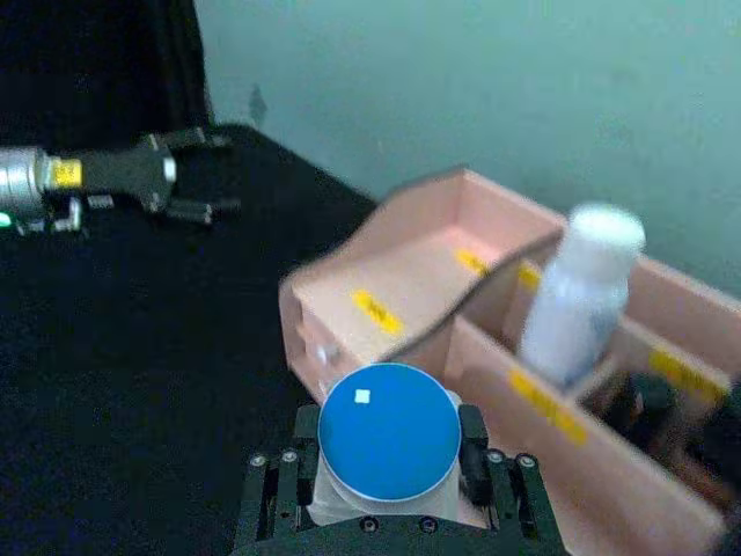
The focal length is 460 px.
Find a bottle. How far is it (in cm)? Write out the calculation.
Pixel: (580, 301)
Edges: (543, 278), (621, 311)
Apparent size = √((621 - 543)² + (311 - 278)²) = 85 px
True size ≈ 4.1 cm
Depth = focal length · true size / apparent size = 460 · 4.1 / 85 = 22.2 cm
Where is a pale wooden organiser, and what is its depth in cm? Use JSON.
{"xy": [400, 263], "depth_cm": 37.6}
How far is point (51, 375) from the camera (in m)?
0.38
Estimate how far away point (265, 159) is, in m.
0.74
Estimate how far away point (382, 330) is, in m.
0.31
